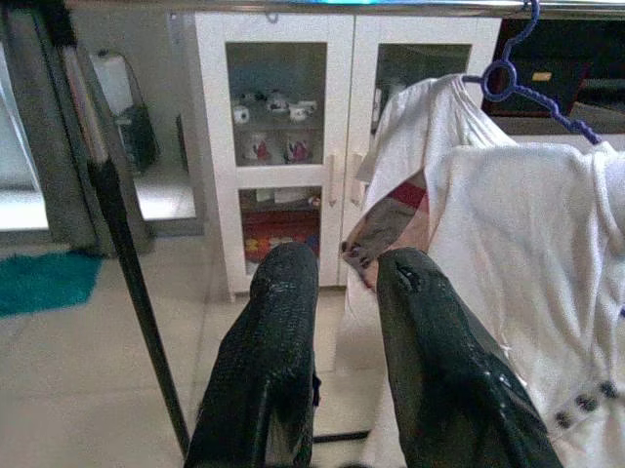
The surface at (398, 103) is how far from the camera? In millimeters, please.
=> 536 mm.
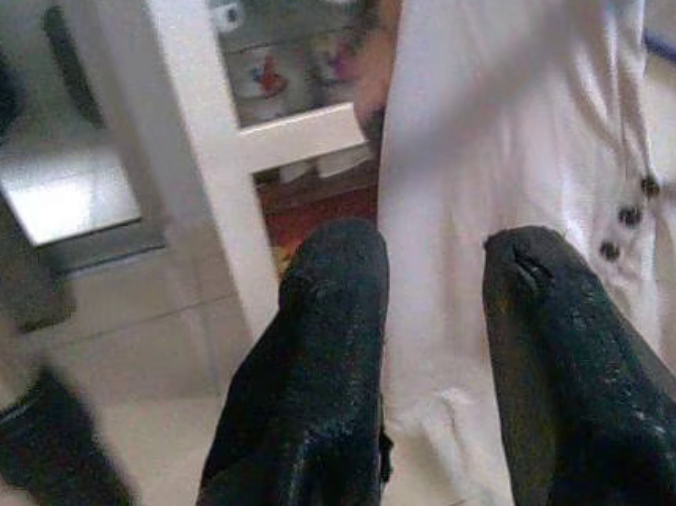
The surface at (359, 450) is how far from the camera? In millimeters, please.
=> 63 mm.
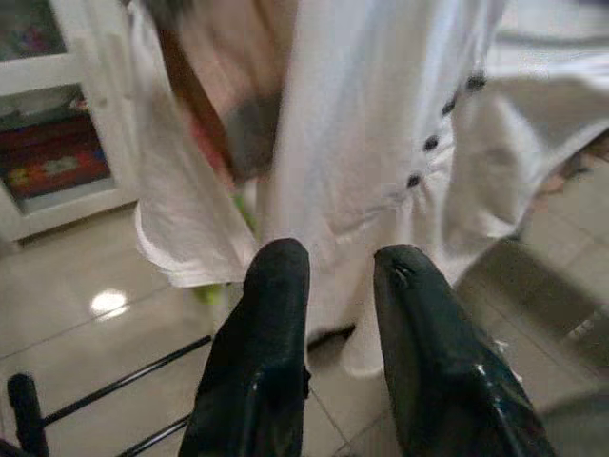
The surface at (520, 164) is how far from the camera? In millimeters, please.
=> 280 mm.
